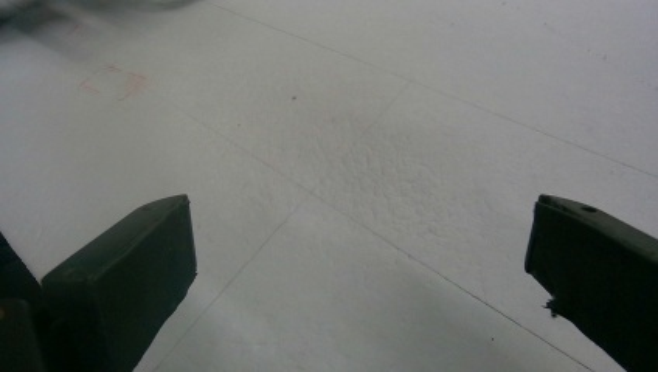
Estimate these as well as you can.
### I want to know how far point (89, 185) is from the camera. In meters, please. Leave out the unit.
0.183

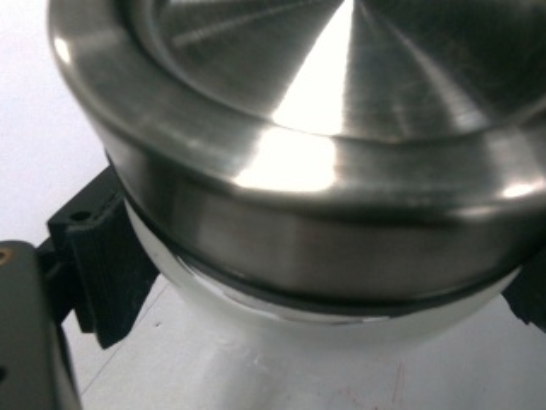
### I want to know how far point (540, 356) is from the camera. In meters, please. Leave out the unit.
0.162

